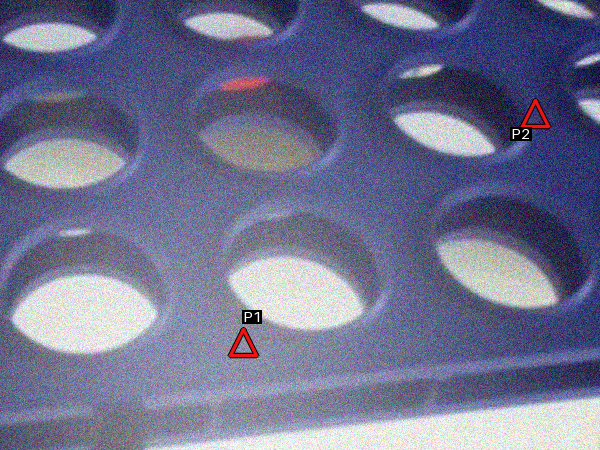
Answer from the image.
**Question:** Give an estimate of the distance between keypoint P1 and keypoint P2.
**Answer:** 73mm

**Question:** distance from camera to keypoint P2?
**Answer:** 202mm

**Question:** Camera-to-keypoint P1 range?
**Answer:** 163mm

